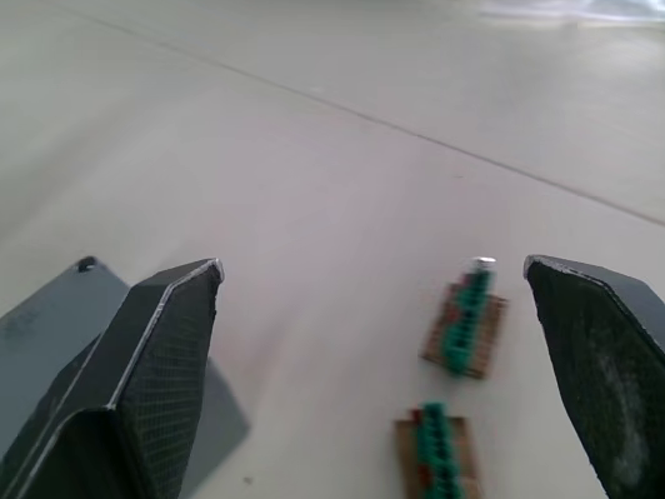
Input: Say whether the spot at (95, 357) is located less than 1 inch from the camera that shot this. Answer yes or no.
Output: No
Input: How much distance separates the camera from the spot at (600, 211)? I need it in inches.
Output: Depth: 9.7 inches.
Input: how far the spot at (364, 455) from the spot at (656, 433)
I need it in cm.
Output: About 13.6 centimeters apart.
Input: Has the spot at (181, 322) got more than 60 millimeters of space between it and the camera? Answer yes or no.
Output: Yes
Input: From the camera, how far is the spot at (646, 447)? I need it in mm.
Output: 65 millimeters or so.
